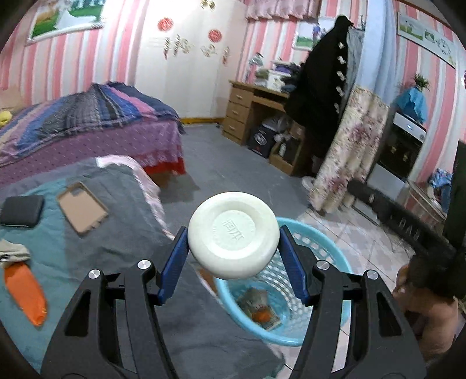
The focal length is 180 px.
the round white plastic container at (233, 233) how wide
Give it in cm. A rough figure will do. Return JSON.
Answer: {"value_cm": 6}
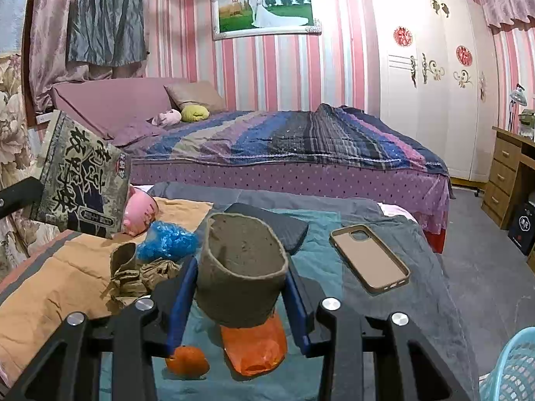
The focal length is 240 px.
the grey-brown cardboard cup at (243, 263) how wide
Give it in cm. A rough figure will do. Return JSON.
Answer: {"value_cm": 4}
